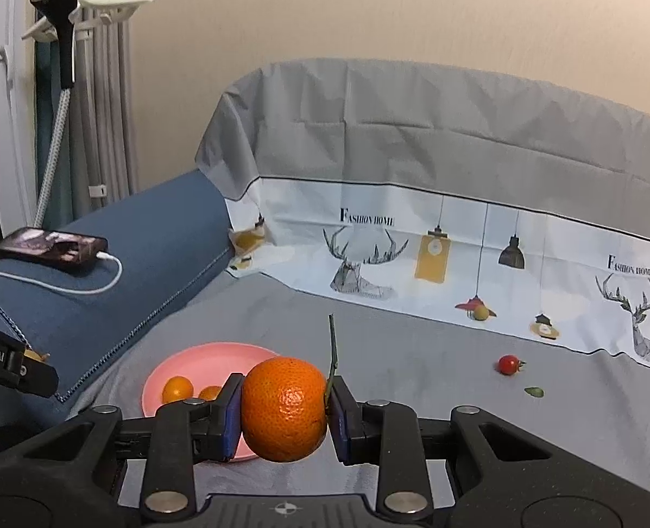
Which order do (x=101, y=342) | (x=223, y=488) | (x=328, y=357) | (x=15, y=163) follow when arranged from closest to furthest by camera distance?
(x=223, y=488), (x=101, y=342), (x=328, y=357), (x=15, y=163)

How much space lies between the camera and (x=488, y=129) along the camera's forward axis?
76.0 cm

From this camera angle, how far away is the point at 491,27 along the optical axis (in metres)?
0.763

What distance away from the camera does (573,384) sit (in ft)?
1.713

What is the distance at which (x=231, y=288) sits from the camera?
69.2cm

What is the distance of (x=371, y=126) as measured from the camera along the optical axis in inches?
31.56

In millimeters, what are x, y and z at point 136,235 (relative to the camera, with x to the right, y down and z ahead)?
(-284, -47, 570)

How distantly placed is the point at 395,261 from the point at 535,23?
0.663 metres

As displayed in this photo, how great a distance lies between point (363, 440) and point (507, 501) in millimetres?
46

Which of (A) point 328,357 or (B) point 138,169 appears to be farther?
(B) point 138,169

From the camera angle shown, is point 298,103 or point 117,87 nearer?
point 298,103

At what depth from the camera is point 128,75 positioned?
105.1 cm

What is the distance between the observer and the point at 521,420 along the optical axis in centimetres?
46.2

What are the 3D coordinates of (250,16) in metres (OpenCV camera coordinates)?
(-0.179, -0.651, 0.909)

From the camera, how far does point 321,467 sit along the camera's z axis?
391 millimetres

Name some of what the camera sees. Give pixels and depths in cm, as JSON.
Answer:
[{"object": "pink plate", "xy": [210, 357], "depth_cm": 52.2}, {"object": "large orange", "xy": [284, 409], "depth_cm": 11.7}]

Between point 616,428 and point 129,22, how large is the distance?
1505mm

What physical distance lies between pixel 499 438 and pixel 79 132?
1074mm
